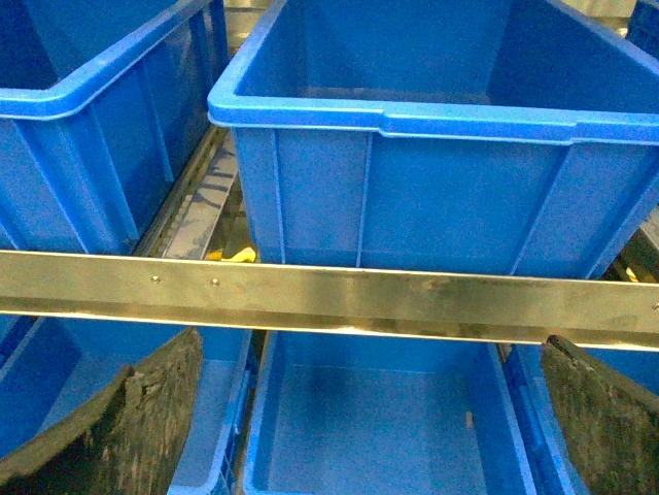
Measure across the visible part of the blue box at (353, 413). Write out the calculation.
Physical size ≈ 43.6 cm
Edges: (252, 413), (513, 413)
Size in pixels = 513 - 252 = 261 px
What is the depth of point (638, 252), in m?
0.40
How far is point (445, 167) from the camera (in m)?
0.30
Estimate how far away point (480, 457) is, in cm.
77.0
